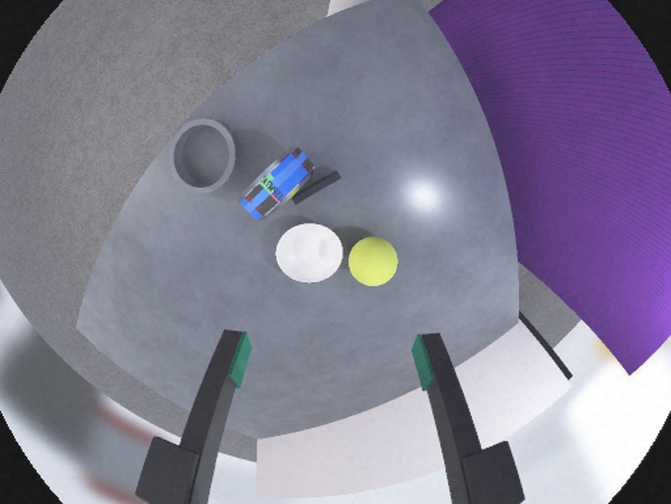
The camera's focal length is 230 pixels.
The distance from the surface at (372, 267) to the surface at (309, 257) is 9.7 centimetres.
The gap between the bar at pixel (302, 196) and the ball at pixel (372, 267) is 8.3 centimetres.
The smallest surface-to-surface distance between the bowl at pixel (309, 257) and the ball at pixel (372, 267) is 0.9 centimetres.
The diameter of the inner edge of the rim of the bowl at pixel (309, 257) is 8.6 centimetres.
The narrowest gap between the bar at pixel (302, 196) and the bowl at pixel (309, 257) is 2.5 centimetres.
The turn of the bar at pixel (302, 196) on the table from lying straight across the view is 29°.
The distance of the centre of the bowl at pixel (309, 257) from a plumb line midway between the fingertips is 5.5 centimetres.
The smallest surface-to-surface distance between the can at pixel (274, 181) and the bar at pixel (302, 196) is 1.2 centimetres.
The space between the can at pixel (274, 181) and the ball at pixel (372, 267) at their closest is 10.9 centimetres.
